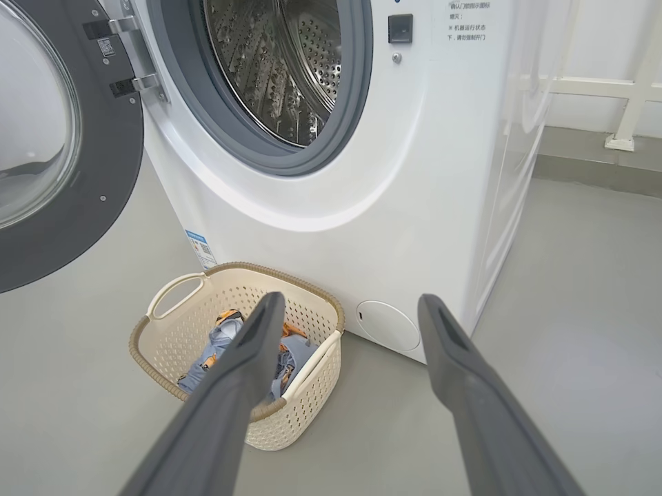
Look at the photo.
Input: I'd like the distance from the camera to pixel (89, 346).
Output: 25.4 inches
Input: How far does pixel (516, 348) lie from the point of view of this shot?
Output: 20.1 inches
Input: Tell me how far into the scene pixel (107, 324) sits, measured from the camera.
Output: 27.0 inches
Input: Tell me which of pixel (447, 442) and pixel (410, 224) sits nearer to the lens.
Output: pixel (410, 224)
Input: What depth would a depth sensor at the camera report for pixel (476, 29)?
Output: 9.0 inches
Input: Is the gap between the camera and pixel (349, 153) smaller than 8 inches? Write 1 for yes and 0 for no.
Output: 0
